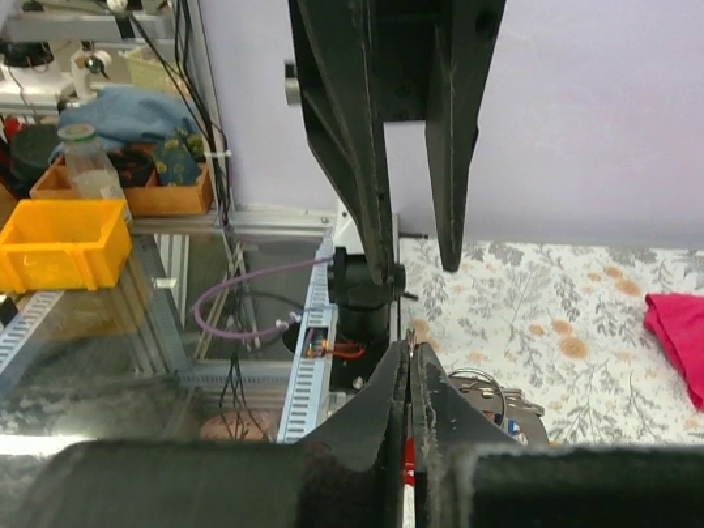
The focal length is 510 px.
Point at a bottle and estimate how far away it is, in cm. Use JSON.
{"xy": [92, 174], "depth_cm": 73.9}
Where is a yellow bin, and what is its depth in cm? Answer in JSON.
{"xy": [39, 255], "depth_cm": 65.4}
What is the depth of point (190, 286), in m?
0.73
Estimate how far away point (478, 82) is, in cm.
16.5
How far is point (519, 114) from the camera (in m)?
0.80
